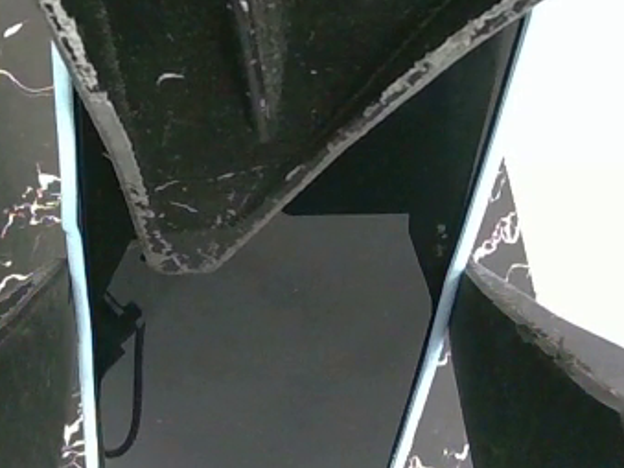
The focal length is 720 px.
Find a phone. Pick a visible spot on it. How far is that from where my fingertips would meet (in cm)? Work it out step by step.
Where the fingertips would meet: pixel (265, 275), depth ≈ 14.9 cm
Phone: pixel (256, 386), depth ≈ 15.2 cm
Ahead = object depth − fingertip depth = 15.2 − 14.9 = 0.3 cm
Right of the fingertips ≈ -0.2 cm
Down from the fingertips ≈ 2.4 cm
Straight-line distance = √(ahead² + right² + down²) = √(0.3² + (-0.2)² + 2.4²) = 2.4 cm
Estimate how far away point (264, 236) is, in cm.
13.0
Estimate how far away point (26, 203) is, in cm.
31.5
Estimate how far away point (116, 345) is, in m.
0.145
